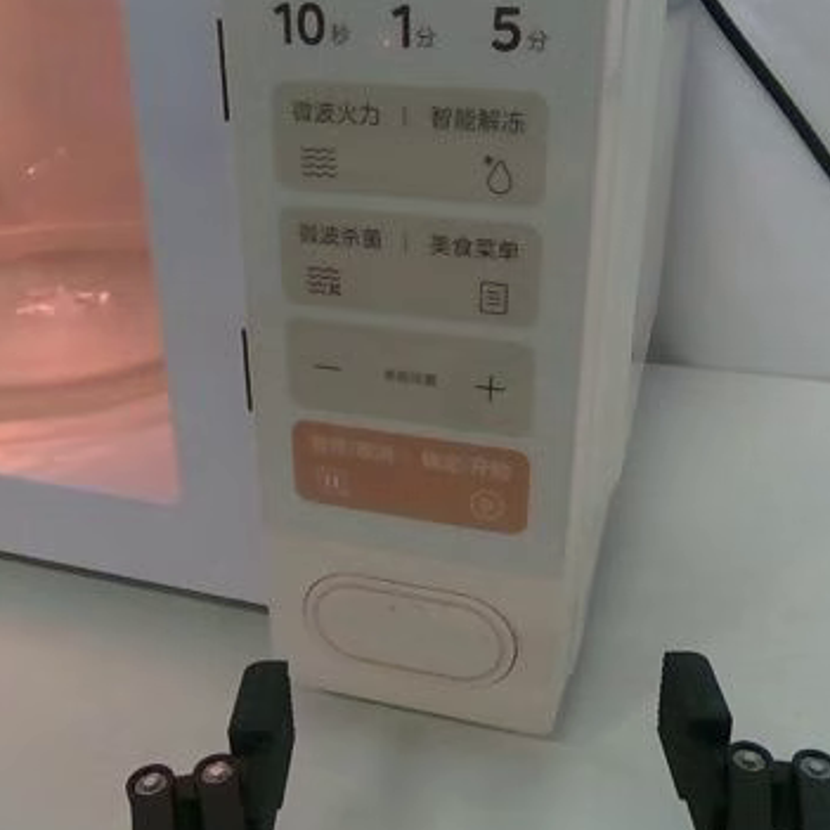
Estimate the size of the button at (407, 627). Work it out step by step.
Actual size ≈ 5.7 cm
Endpoints: (305, 605), (513, 650)
Size in pixels = √((513 − 305)² + (650 − 605)²) = 213 px
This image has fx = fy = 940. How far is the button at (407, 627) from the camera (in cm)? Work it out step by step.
Distance = focal length × actual size / size in pixels = 940 × 5.7 / 213 = 25.2 cm
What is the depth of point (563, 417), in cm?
20.8
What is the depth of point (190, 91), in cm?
20.2
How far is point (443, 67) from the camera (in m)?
0.184
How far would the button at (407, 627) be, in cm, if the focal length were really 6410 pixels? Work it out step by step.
Distance = focal length × actual size / size in pixels = 6410 × 5.7 / 213 = 171.5 cm
